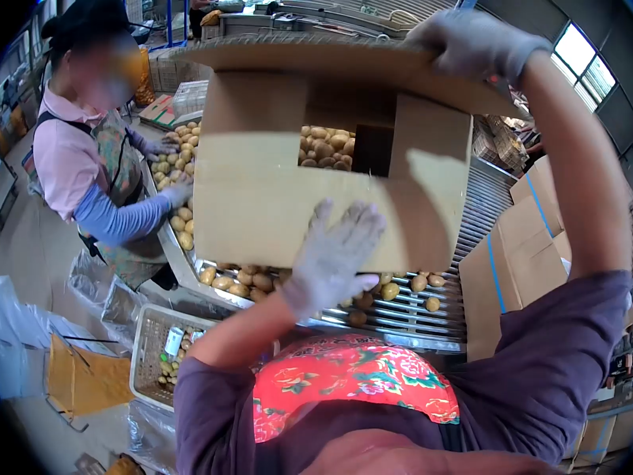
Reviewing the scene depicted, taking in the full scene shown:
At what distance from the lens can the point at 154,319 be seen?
75.5 centimetres

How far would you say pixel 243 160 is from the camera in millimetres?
299

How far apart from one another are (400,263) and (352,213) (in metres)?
0.119

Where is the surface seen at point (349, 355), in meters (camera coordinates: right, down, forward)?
(0.039, 0.147, 0.276)

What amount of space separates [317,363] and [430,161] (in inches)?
13.02

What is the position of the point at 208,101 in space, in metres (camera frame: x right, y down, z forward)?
(-0.151, -0.184, 0.272)

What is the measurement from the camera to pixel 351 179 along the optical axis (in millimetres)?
332

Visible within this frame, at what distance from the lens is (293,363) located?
0.276 m

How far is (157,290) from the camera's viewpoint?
48.09 inches

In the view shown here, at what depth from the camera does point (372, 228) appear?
33.0 centimetres

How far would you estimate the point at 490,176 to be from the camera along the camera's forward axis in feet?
3.498

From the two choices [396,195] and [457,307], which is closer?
[396,195]

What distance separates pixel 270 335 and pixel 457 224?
332 mm

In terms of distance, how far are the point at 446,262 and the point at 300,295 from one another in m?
0.253

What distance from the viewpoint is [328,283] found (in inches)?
12.21

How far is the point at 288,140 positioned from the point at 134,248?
0.650 metres

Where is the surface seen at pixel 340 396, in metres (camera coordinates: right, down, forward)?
(0.018, 0.132, 0.170)

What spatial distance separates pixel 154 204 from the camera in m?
0.558

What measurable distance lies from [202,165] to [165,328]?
0.911 meters
